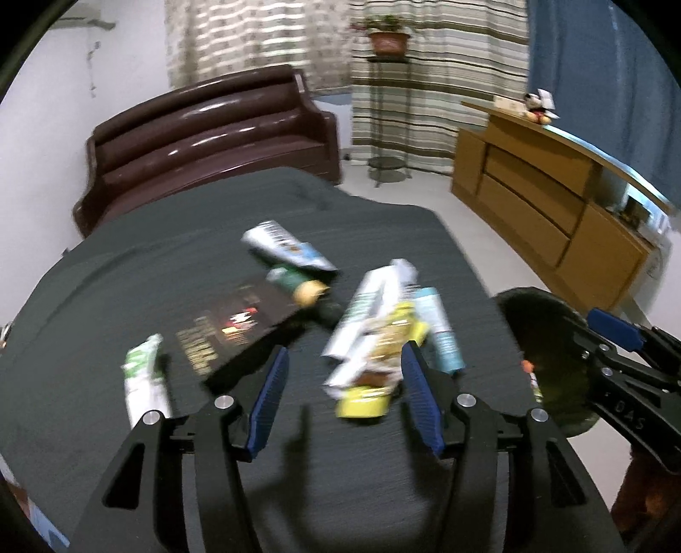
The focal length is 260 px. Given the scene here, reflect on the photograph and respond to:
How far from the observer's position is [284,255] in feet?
0.684

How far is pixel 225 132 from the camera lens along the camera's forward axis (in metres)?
1.495

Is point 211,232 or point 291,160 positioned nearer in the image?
point 211,232

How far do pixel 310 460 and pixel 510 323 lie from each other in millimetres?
352

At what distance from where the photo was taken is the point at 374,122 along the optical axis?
5.463 ft

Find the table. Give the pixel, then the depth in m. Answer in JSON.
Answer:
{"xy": [127, 264], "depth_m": 0.257}

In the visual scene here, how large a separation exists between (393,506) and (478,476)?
0.086 meters

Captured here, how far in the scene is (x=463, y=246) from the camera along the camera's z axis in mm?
1191

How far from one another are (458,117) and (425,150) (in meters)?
0.382

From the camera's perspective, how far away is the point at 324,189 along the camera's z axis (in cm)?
41.2

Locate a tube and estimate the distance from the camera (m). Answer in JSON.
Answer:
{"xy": [287, 244], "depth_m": 0.217}

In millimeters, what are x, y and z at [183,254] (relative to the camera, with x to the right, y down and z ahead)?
(-189, -38, 262)

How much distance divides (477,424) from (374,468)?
8.0cm

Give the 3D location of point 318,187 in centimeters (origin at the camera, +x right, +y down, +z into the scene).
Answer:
(-4.5, -16.7, 41.7)

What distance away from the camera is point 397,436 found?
0.412 feet

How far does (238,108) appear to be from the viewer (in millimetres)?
1487

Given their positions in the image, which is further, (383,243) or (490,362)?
(383,243)

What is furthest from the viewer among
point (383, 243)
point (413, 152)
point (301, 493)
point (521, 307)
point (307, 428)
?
point (413, 152)

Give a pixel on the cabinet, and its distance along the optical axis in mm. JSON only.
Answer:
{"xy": [553, 213], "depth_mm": 807}

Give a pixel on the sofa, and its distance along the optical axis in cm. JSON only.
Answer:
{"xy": [213, 128], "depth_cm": 149.1}

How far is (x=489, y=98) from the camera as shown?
121.3 cm

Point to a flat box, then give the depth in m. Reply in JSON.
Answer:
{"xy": [231, 329], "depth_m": 0.158}

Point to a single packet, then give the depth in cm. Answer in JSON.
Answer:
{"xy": [142, 379], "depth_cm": 12.6}
